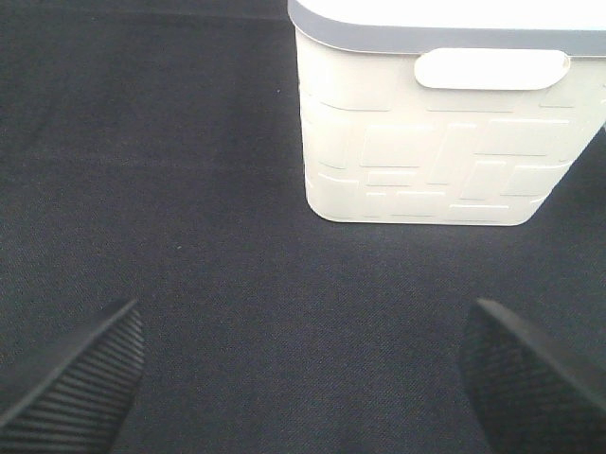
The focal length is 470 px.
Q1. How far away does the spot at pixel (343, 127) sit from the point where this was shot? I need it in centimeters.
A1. Depth: 29.5 cm.

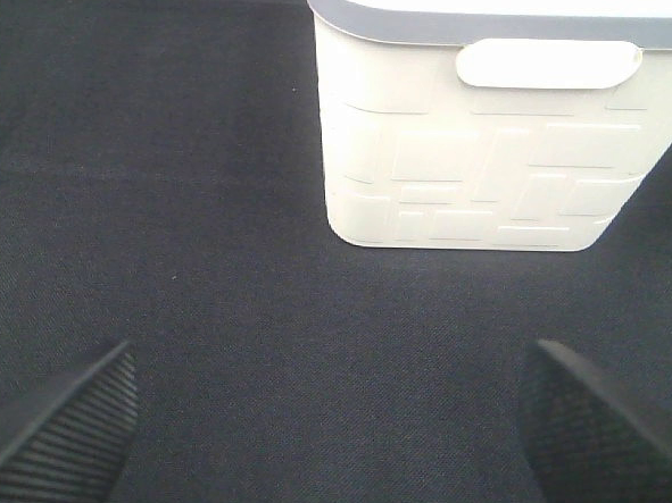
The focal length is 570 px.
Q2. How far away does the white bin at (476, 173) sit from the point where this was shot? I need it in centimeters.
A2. Depth: 32.4 cm.

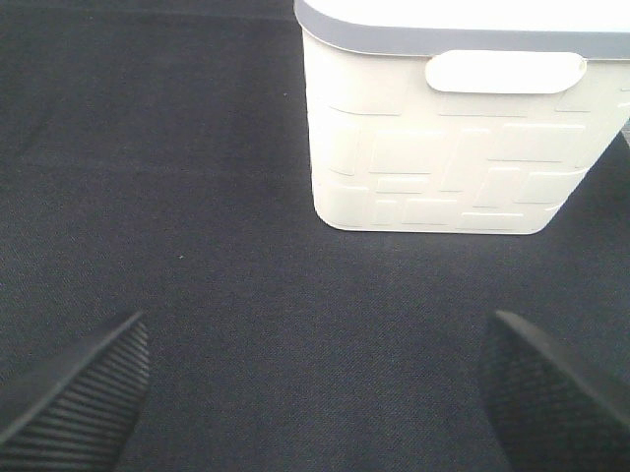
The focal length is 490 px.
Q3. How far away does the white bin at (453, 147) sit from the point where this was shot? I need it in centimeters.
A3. Depth: 30.8 cm.

